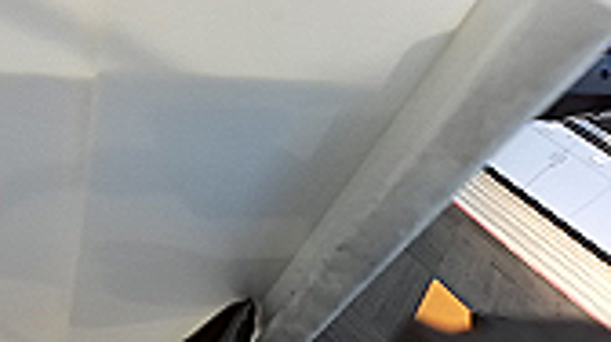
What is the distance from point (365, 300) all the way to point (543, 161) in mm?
1925

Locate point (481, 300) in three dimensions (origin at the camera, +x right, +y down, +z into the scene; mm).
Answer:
(926, 614, 1665)

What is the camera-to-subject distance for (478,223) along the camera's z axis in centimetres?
222.3

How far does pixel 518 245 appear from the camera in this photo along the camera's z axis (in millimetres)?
2113

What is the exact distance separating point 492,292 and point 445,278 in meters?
0.296

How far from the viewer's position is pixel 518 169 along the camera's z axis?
99.23 inches

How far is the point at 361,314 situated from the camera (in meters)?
1.378

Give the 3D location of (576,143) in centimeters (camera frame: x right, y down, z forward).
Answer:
(194.5, -25.9, 229.1)

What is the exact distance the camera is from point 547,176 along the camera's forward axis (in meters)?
2.399

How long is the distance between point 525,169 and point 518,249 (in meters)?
0.723

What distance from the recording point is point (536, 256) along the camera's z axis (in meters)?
2.070

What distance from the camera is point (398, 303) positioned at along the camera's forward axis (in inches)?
57.98

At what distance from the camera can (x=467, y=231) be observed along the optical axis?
6.939ft

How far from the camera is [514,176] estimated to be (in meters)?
2.540

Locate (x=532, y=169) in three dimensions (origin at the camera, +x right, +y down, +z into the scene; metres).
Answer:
(1.751, -0.084, 2.455)
